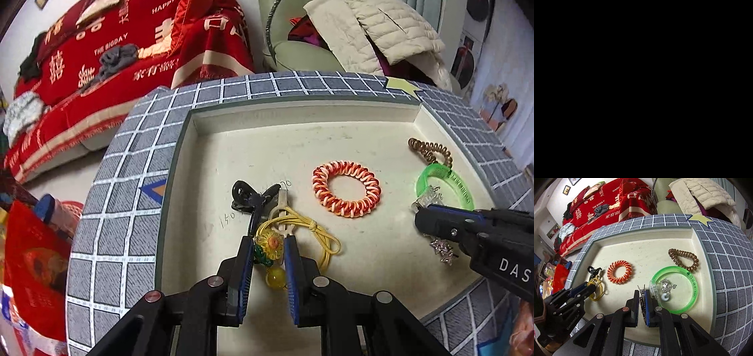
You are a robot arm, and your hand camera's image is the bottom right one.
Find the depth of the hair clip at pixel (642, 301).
12 cm
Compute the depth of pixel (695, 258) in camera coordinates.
12 cm
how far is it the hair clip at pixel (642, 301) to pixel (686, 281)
8 cm
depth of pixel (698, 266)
13 cm
